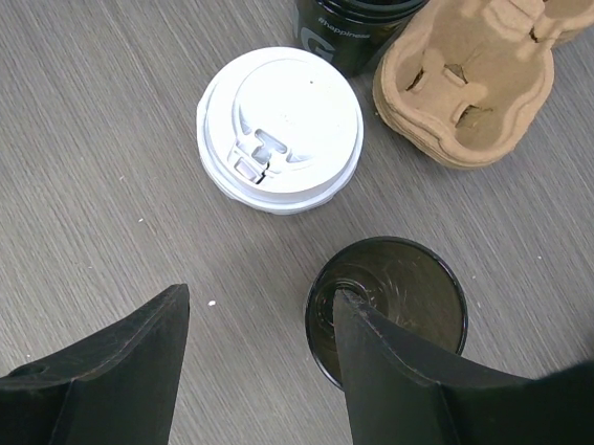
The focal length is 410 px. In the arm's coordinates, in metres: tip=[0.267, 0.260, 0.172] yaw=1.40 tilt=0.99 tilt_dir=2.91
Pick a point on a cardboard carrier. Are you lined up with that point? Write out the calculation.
Cardboard carrier: pixel (464, 84)
Where the gripper would land if lowered vertically: (244, 298)
Gap right in the picture: about 0.160 m
Gap up in the picture: about 0.160 m
Picture right, in the arm's axes = (cos(yaw), sin(yaw)) = (cos(1.40), sin(1.40)) = (0.170, 0.985)
Picture up, in the arm's axes = (-sin(yaw), cos(yaw)) = (-0.985, 0.170)
Move = gap right * picture right + gap up * picture up = 0.160 * (0.170, 0.985) + 0.160 * (-0.985, 0.170) = (-0.130, 0.185) m
Goal = tip + move = (0.267, 0.260) + (-0.130, 0.185) = (0.137, 0.445) m
Distance to move = sqrt((-0.130)^2 + 0.185^2) = 0.226 m
Lined up (within 0.02 m)? 0.226 >= 0.02, so no
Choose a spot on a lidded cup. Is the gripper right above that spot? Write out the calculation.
Lidded cup: pixel (279, 129)
Where the gripper would land if lowered vertically: (244, 298)
Gap right in the picture: about 0.014 m
Gap up in the picture: about 0.089 m
Picture right, in the arm's axes = (cos(yaw), sin(yaw)) = (cos(1.40), sin(1.40)) = (0.170, 0.985)
Picture up, in the arm's axes = (-sin(yaw), cos(yaw)) = (-0.985, 0.170)
Move = gap right * picture right + gap up * picture up = 0.014 * (0.170, 0.985) + 0.089 * (-0.985, 0.170) = (-0.085, 0.029) m
Goal = tip + move = (0.267, 0.260) + (-0.085, 0.029) = (0.182, 0.289) m
Distance to move = sqrt((-0.085)^2 + 0.029^2) = 0.090 m
Lined up (within 0.02 m)? 0.090 >= 0.02, so no
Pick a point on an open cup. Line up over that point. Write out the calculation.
Open cup: pixel (407, 285)
Where the gripper would land if lowered vertically: (244, 298)
Gap right in the picture: about 0.102 m
Gap up in the picture: about 0.009 m
Picture right, in the arm's axes = (cos(yaw), sin(yaw)) = (cos(1.40), sin(1.40)) = (0.170, 0.985)
Picture up, in the arm's axes = (-sin(yaw), cos(yaw)) = (-0.985, 0.170)
Move = gap right * picture right + gap up * picture up = 0.102 * (0.170, 0.985) + 0.009 * (-0.985, 0.170) = (0.008, 0.102) m
Goal = tip + move = (0.267, 0.260) + (0.008, 0.102) = (0.275, 0.362) m
Distance to move = sqrt(0.008^2 + 0.102^2) = 0.102 m
Lined up before the move (within 0.02 m)? 0.102 >= 0.02, so no
